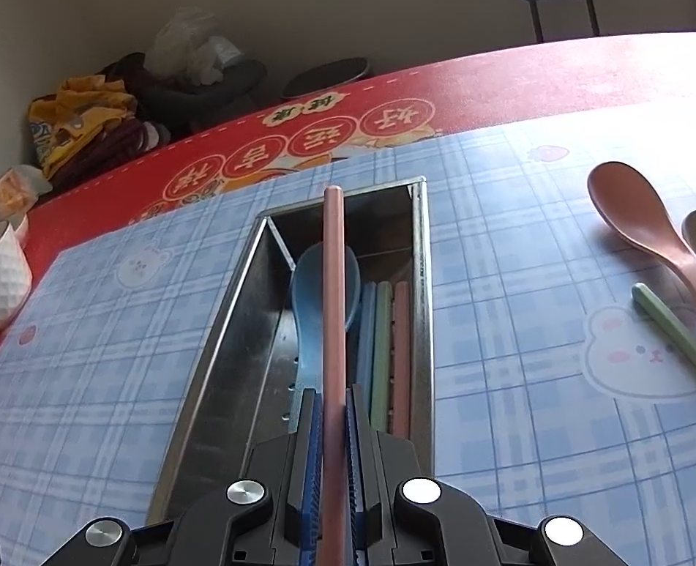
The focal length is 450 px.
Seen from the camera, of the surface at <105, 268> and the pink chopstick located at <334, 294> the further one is the surface at <105, 268>.
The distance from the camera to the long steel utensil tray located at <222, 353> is 18.6 cm.
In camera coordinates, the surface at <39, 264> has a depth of 44.7 cm.
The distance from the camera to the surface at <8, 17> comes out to 73.1 cm.
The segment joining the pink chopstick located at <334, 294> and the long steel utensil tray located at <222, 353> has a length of 7.0 cm.
